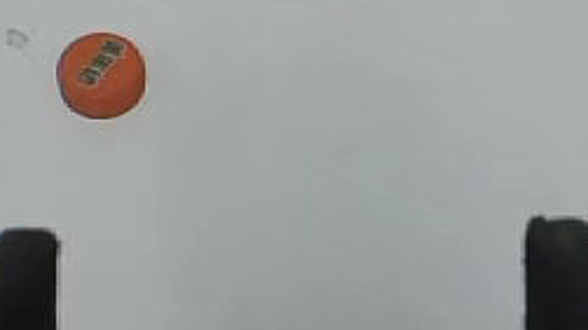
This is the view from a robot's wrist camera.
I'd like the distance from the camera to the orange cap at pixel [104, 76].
Somewhere near 0.380 metres.
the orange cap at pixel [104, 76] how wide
Somewhere near 0.028 metres.
